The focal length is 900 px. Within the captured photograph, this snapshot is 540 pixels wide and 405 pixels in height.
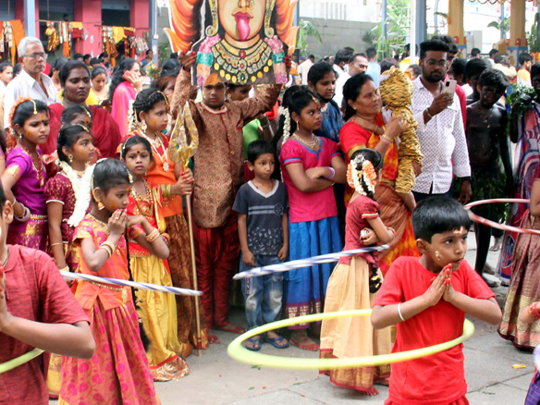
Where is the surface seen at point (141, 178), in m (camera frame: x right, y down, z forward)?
(-0.84, -0.15, 5.86)

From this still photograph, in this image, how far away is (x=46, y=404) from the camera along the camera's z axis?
9.42 ft

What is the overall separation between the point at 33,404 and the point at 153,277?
131 inches

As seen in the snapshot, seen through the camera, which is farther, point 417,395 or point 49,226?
point 49,226

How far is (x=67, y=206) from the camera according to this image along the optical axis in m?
5.84

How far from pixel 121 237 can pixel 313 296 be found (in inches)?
85.9

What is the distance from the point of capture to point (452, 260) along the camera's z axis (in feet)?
11.9

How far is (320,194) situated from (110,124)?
67.6 inches

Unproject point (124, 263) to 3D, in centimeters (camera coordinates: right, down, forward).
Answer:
(-85, 35, 525)

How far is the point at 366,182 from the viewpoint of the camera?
5981mm

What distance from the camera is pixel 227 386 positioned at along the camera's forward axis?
609 centimetres

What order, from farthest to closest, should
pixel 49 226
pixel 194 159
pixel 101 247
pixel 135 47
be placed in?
pixel 135 47, pixel 194 159, pixel 49 226, pixel 101 247

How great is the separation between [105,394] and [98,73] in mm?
5126

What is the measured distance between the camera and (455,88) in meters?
8.18

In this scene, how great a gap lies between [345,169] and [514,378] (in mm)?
1888

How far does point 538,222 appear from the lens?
268 inches

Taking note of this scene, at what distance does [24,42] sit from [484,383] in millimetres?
4614

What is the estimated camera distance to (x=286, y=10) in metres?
7.53

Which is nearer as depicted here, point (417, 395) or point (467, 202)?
point (417, 395)

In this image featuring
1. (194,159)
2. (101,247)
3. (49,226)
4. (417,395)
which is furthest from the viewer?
(194,159)

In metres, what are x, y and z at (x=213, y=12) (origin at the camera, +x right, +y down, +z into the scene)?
(-0.44, -1.45, 7.08)

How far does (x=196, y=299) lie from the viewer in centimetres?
684
